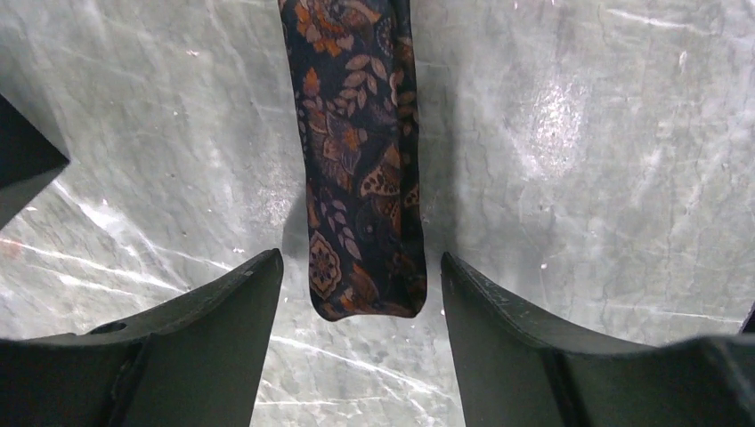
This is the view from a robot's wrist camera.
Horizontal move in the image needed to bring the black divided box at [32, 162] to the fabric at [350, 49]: right.
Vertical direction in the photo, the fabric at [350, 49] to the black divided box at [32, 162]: down.
